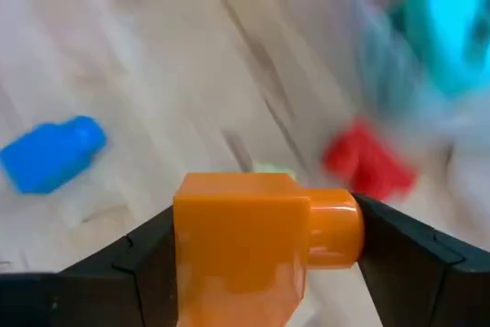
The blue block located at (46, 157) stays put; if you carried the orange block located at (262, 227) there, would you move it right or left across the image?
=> Left.
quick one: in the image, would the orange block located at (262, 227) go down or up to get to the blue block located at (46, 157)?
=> Up.
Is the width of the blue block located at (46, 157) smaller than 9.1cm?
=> Yes.
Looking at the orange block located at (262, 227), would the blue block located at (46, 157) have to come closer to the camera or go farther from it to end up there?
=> Closer.
